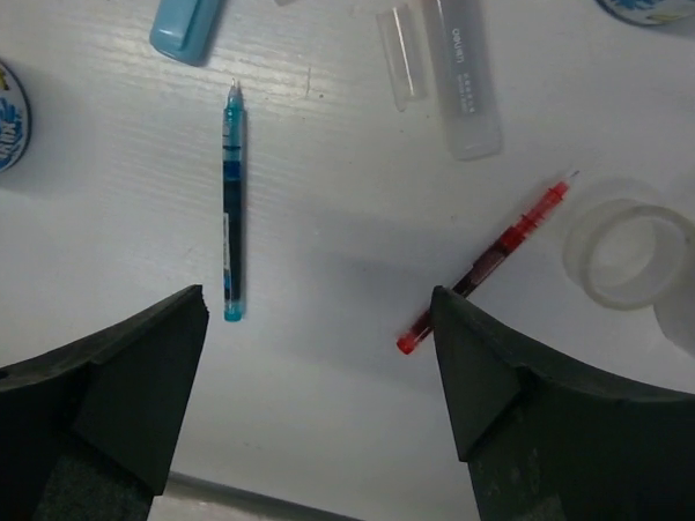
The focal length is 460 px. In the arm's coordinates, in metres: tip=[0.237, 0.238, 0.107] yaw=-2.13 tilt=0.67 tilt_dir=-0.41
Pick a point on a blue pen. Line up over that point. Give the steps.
Blue pen: at (234, 125)
Spot straight below the gripper: (343, 242)
Error right in the image ≈ -0.053 m
Error up in the image ≈ 0.058 m
Image right, in the arm's axes = (cos(yaw), sin(yaw)) = (cos(-2.13), sin(-2.13)) = (-0.531, -0.848)
Image up, in the arm's axes = (-sin(yaw), cos(yaw)) = (0.848, -0.531)
Move = error right × image right + error up × image up = -0.053 × (-0.531, -0.848) + 0.058 × (0.848, -0.531) = (0.077, 0.014) m
Target = tip + move = (0.237, 0.238) + (0.077, 0.014) = (0.314, 0.252) m
Length of the move = √(0.077² + 0.014²) = 0.078 m
Lined up before moving (within 0.02 m)? 0.078 ≥ 0.02, so no
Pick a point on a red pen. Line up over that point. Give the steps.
Red pen: at (518, 232)
Spot straight below the gripper: (343, 242)
Error right in the image ≈ 0.085 m
Error up in the image ≈ 0.007 m
Image right, in the arm's axes = (cos(yaw), sin(yaw)) = (cos(-2.13), sin(-2.13)) = (-0.531, -0.848)
Image up, in the arm's axes = (-sin(yaw), cos(yaw)) = (0.848, -0.531)
Move = error right × image right + error up × image up = 0.085 × (-0.531, -0.848) + 0.007 × (0.848, -0.531) = (-0.039, -0.076) m
Target = tip + move = (0.237, 0.238) + (-0.039, -0.076) = (0.198, 0.162) m
Length of the move = √((-0.039)² + (-0.076)²) = 0.085 m
Lined up before moving (within 0.02 m)? 0.085 ≥ 0.02, so no
